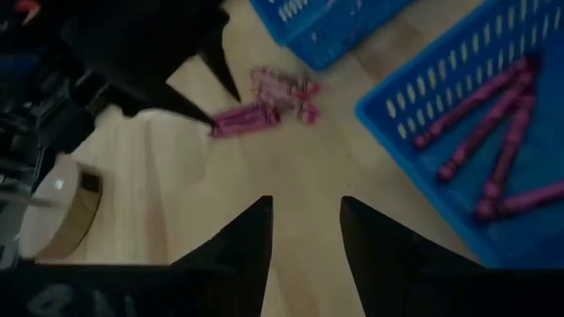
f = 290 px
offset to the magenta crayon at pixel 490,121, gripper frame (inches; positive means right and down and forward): [+4.5, -0.8, +2.8]
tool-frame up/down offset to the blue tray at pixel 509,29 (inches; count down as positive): -2.8
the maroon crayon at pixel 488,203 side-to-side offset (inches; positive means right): +3.9
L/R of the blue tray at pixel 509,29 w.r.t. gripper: right
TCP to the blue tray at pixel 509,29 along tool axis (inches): 3.1
